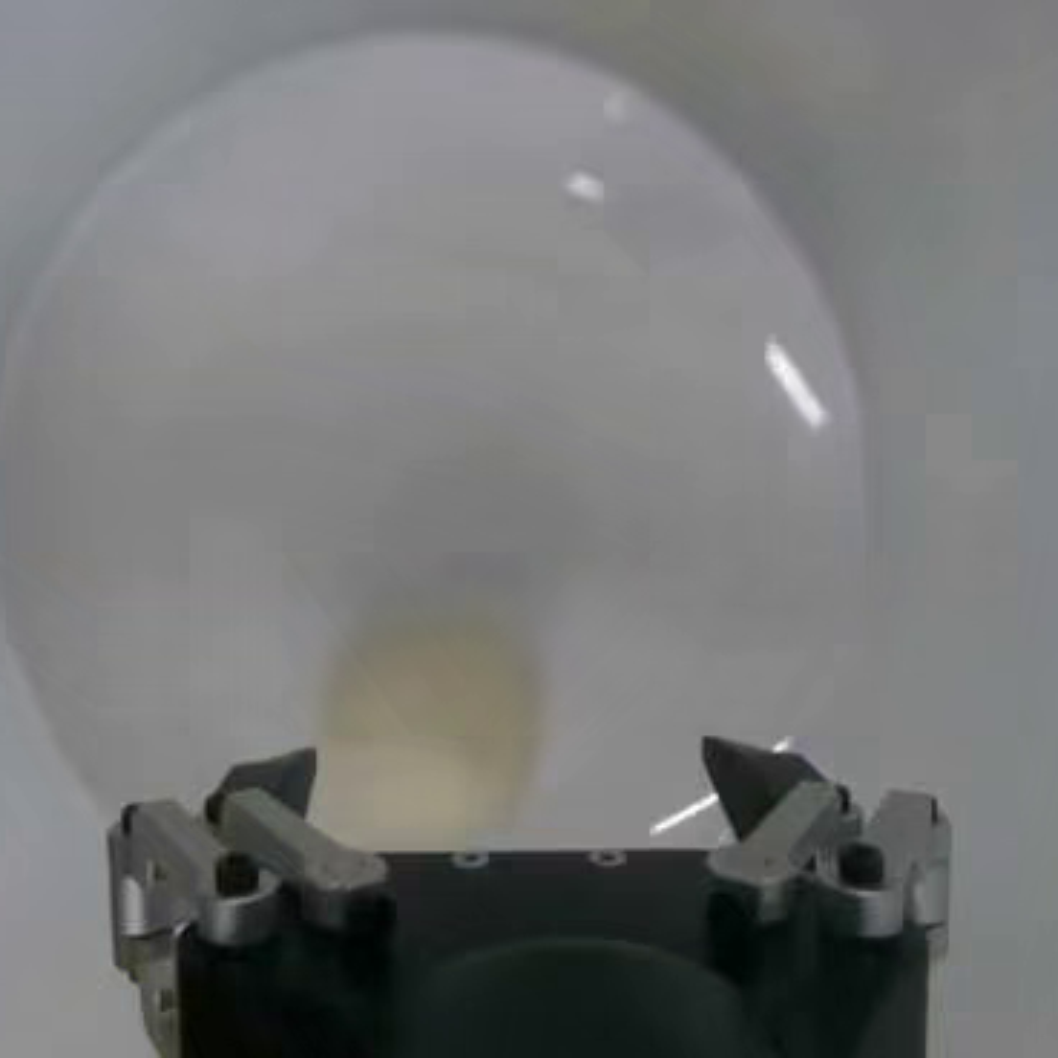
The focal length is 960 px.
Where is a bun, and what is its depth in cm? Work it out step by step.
Position in the image: (429, 720)
Endpoints: (320, 733), (541, 733)
Apparent span = 541 - 320 = 221 px
Real span ≈ 8.5 cm
Depth = focal length * real span / apparent span = 960 * 8.5 / 221 = 36.9 cm
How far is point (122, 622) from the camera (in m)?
0.323
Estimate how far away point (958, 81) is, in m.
0.416
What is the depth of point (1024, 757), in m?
0.453
